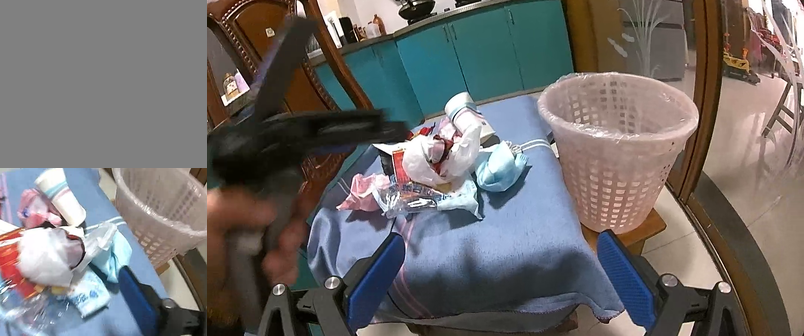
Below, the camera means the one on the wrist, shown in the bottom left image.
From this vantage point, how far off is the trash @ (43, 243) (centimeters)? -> 16.8 cm
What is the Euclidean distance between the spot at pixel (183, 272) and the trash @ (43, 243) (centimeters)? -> 83.3 cm
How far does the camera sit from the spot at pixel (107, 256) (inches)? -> 9.1 in
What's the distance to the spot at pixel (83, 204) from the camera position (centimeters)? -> 33.1 cm
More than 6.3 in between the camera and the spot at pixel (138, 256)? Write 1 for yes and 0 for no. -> 1
